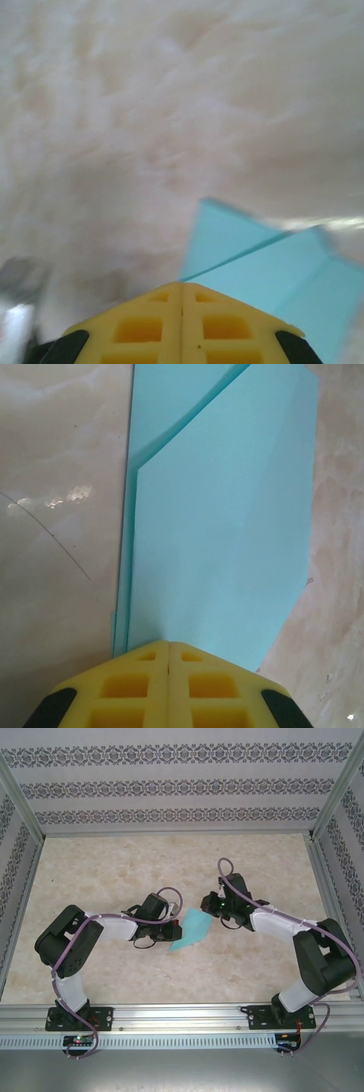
From the wrist camera view, how far is the paper located at x=224, y=515 from the fingertips (cm)? -> 5.1 cm
